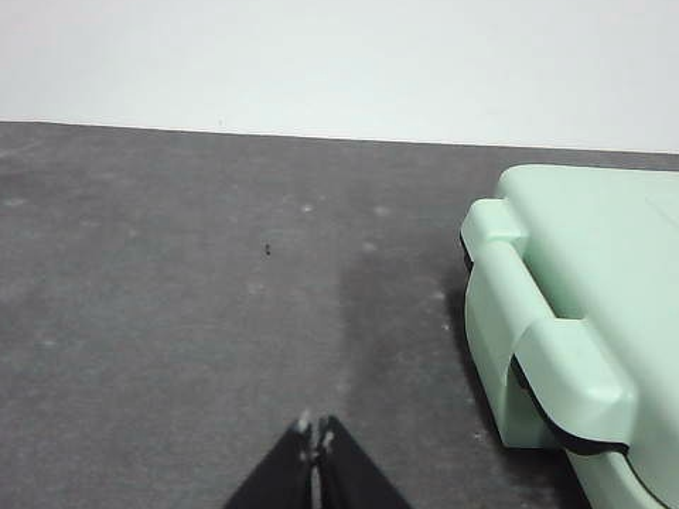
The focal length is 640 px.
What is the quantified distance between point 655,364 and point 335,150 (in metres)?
0.49

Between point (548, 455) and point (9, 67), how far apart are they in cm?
63.6

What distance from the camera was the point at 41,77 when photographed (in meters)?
0.67

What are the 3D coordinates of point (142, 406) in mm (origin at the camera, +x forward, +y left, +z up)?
(307, 96, -74)

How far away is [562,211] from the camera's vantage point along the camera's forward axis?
33.9cm

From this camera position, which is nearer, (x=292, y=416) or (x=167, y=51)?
(x=292, y=416)

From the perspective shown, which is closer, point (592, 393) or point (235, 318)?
point (592, 393)

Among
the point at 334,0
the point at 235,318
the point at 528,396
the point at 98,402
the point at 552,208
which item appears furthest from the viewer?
the point at 334,0

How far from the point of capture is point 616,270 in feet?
0.93

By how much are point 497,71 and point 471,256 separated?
1.369 ft

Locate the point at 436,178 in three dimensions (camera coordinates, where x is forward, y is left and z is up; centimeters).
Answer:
(61.9, -9.2, 7.2)

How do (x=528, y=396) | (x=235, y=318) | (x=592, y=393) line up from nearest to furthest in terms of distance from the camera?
(x=592, y=393) → (x=528, y=396) → (x=235, y=318)

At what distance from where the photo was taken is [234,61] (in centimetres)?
67.6

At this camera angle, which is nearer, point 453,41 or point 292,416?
point 292,416

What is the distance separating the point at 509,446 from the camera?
298mm

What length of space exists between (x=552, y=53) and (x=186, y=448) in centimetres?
58.5

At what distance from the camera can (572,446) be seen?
8.99 inches

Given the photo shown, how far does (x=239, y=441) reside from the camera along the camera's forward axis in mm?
292

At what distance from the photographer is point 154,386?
0.32 metres

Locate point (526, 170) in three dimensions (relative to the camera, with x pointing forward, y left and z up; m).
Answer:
(0.392, -0.112, 0.050)

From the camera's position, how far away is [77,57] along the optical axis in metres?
0.66

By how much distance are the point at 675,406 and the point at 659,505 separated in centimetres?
3.3
